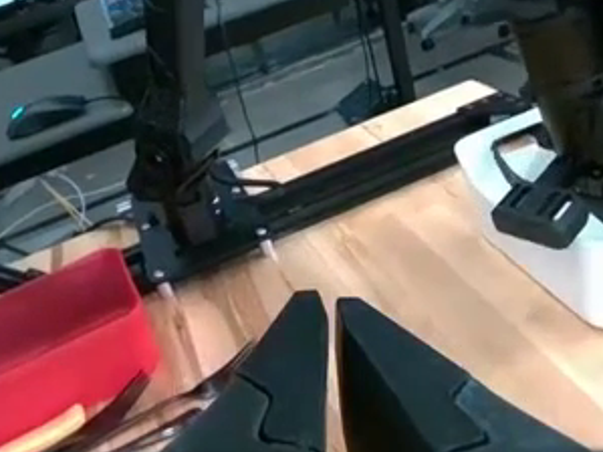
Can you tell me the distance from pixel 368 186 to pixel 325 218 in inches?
2.26

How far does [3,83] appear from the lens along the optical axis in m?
1.341

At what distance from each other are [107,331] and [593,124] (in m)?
0.373

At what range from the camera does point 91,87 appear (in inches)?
43.26

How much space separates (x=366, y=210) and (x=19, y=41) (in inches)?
121.59

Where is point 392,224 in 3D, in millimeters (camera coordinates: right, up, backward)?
(88, 1, -641)

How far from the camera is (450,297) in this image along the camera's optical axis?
526mm

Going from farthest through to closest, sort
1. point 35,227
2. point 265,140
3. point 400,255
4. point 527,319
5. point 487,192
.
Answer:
1. point 265,140
2. point 35,227
3. point 400,255
4. point 487,192
5. point 527,319

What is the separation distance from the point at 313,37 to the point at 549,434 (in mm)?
3666

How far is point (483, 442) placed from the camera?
0.062 m

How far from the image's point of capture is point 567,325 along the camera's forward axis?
469 millimetres

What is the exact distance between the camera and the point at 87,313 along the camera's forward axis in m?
0.601

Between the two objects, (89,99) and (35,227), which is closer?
(89,99)

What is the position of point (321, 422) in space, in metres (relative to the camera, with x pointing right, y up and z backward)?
(0.002, -0.020, -0.066)

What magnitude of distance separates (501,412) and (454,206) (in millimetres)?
583

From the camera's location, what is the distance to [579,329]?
463mm

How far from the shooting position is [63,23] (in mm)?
3242

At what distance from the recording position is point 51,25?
3.219m

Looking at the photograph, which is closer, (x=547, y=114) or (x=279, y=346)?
(x=279, y=346)

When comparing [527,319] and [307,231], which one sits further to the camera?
[307,231]

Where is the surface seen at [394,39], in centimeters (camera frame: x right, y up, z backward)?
(38.6, 78.1, -271.9)

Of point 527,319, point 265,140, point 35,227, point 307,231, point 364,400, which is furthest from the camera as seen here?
point 265,140
